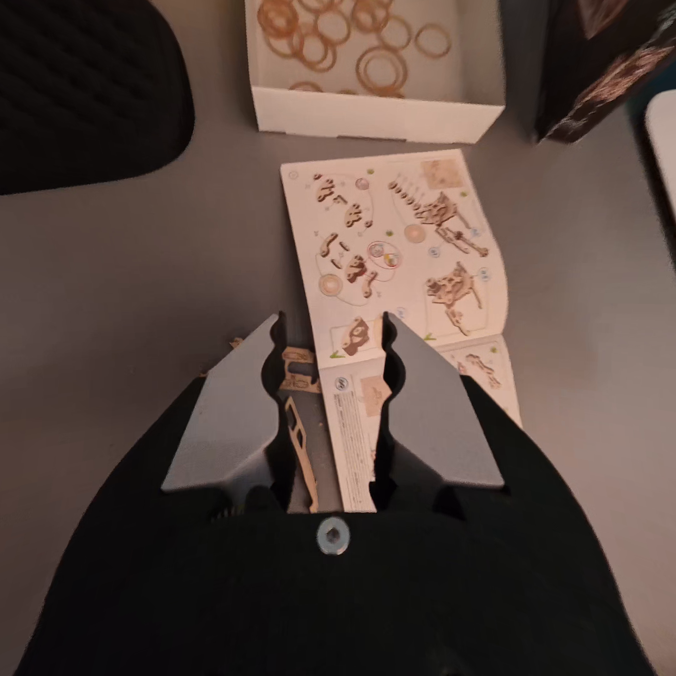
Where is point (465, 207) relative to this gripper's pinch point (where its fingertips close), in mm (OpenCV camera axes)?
(97, -84, 59)

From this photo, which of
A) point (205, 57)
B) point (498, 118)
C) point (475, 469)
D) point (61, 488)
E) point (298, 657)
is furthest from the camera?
point (498, 118)

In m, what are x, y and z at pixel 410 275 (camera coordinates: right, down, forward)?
(0.050, -0.043, 0.196)

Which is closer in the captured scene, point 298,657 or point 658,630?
point 298,657

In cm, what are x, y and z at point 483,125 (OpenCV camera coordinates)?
(10.5, -15.4, 20.5)

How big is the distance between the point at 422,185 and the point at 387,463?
0.209 meters

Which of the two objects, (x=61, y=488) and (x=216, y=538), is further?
(x=61, y=488)

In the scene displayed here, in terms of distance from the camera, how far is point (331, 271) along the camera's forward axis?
0.624 feet

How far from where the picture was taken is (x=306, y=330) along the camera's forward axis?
197mm

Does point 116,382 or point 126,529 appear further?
point 116,382

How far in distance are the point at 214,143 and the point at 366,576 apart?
0.250 meters

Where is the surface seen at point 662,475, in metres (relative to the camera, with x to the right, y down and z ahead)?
(0.255, 0.109, 0.223)

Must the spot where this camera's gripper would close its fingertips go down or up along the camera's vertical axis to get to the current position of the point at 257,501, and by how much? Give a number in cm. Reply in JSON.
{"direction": "down", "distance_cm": 4.7}

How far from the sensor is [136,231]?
7.37 inches

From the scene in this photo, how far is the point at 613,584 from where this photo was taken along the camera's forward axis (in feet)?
0.156

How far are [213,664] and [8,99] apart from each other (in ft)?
0.936

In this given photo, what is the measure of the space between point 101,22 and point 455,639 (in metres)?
0.321

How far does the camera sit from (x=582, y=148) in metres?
0.238

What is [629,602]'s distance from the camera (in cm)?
21.2

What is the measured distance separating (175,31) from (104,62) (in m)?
0.061

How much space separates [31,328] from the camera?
174 mm

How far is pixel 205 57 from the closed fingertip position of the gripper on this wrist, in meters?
0.215

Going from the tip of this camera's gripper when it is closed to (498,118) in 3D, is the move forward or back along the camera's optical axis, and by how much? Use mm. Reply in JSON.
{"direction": "forward", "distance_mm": 77}

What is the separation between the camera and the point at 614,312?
9.04 inches

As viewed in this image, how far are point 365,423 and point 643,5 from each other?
0.290 meters

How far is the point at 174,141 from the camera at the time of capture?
187 mm

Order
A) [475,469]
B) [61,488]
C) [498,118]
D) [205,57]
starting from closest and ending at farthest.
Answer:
[475,469]
[61,488]
[205,57]
[498,118]
